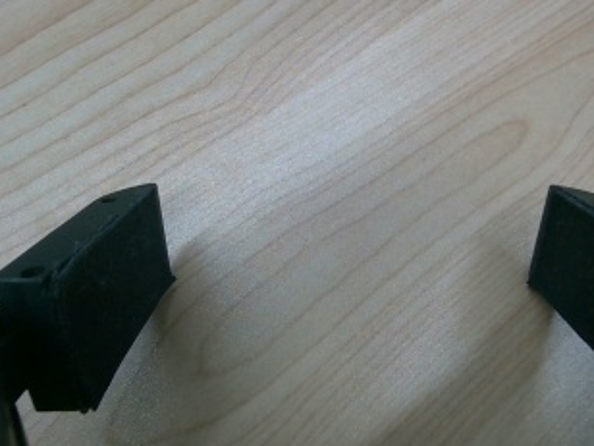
What's the camera's distance to point (269, 336)? Report lengths in cm. A rough figure will do. Leave out the unit.
10
What is the direct line distance between point (224, 342) and point (166, 217)? Report lengths in cm. A rough figure will do. Leave out the unit.
3
Tell me how far into the scene point (166, 217) sits, measured from the camera. Report lengths in cm. A rough figure will do. Leave out the unit.
11
I need the actual distance from point (290, 14) to point (247, 188), not the on-screen one. Report lengths in cm. A rough figure will do. Leave out the unit.
6
Estimate the true distance between point (189, 340) and point (269, 336). Report lengths in cm. A rough figure will do. Leave out the unit.
2
Find the distance between point (161, 294) and the camera. Report lengths in cm. A rough figure will do. Leave out the unit.
10
Between point (290, 14) and point (224, 342), which is at greater depth?
point (290, 14)
